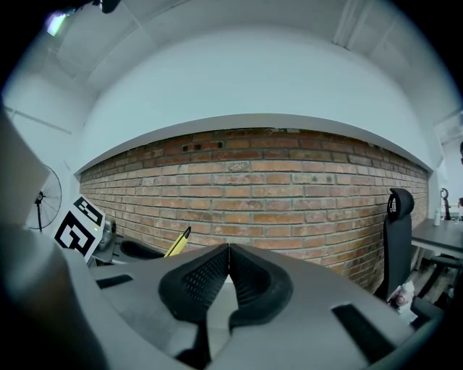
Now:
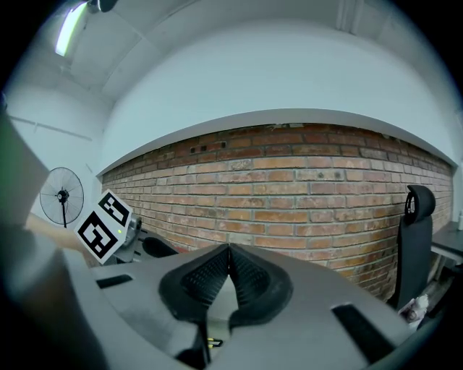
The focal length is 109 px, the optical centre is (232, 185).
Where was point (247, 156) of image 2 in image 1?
[245, 158]
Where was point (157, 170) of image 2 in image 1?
[142, 169]
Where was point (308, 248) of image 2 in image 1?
[304, 248]
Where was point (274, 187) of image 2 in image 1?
[272, 190]
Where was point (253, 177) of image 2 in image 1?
[251, 179]
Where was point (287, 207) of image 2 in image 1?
[284, 209]
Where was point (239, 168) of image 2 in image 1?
[236, 170]
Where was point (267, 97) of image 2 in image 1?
[270, 101]
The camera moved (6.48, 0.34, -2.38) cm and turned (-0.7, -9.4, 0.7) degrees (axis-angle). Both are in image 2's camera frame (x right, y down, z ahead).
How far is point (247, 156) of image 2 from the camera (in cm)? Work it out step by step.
In image 1: (245, 158)
Lens distortion: small
Without the rotation = (245, 158) rotated by (0.7, 9.4, -0.7) degrees = (263, 155)
Disparity in x = 263 - 247 = 16 px
Pixels from centre = 263 - 232 = 31 px
Depth = (focal length * move right - pixels from centre * move ahead) / disparity = (109 * 6.48 - 31 * (-2.38)) / 16 = (706.32 - (-73.78)) / 16 = 780.1 / 16 = 48.8 cm
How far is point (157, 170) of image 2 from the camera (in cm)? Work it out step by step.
In image 1: (142, 169)
Lens distortion: too large to triangulate
Depth ~ 67.1 cm
